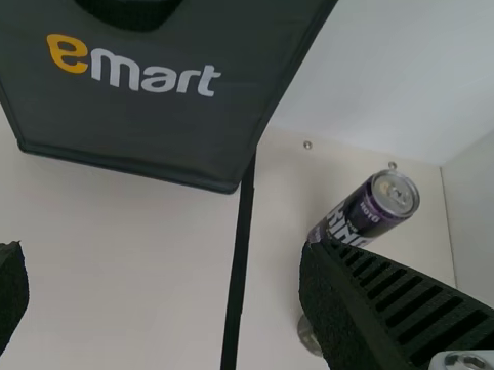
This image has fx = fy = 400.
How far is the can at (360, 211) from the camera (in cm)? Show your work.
Physical size ≈ 5.3 cm
Edge pixels: (348, 197), (381, 235)
Size in the image = sqrt((381 - 348)^2 + (235 - 197)^2) = 50 px
Depth = focal length * physical size / size in the image = 400 * 5.3 / 50 = 42.4 cm
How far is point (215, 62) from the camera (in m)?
0.337
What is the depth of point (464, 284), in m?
0.544
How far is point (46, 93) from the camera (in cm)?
40.3
